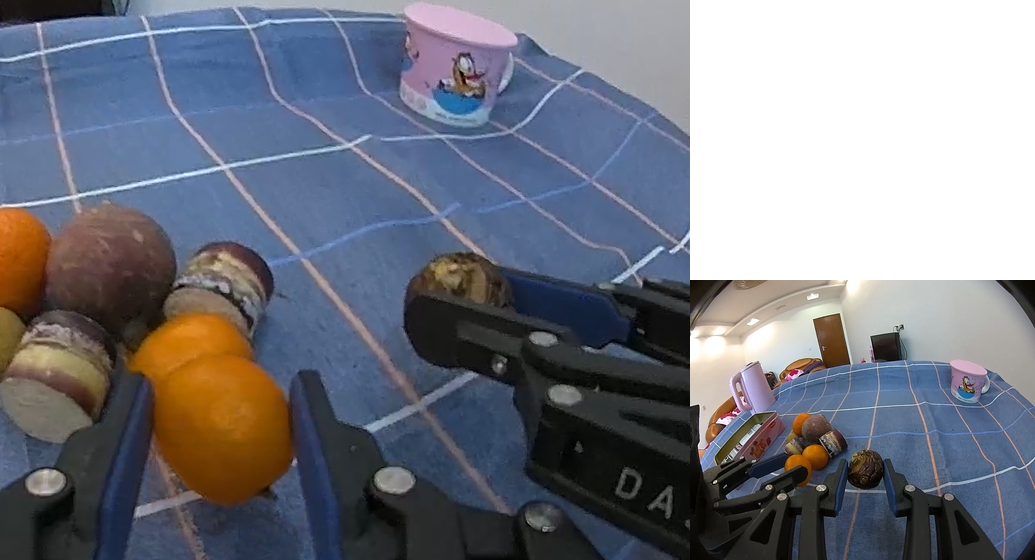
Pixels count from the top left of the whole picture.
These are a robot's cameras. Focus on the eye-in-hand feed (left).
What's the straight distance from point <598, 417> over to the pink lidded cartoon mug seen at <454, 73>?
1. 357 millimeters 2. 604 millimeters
1. 357 millimeters
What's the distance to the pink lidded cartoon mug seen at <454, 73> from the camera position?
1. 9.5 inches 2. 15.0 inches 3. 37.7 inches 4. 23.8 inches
2. 15.0 inches
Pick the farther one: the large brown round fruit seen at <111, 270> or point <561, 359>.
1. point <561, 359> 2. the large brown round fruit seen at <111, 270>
2. the large brown round fruit seen at <111, 270>
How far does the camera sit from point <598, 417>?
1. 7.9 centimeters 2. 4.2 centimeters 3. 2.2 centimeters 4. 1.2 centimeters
1. 7.9 centimeters
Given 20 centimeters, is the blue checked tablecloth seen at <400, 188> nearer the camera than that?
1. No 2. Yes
1. No
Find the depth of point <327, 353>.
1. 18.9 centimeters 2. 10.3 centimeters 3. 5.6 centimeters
1. 18.9 centimeters
